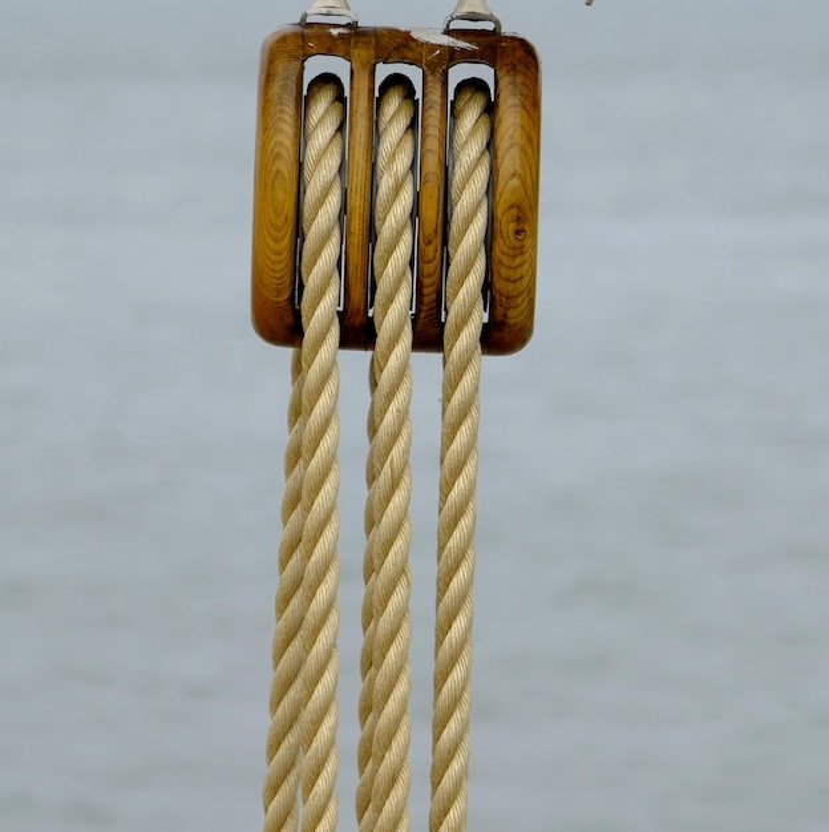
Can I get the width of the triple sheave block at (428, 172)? Just about 0.6 feet.
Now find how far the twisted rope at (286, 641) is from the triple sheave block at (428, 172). About 1.1 feet apart.
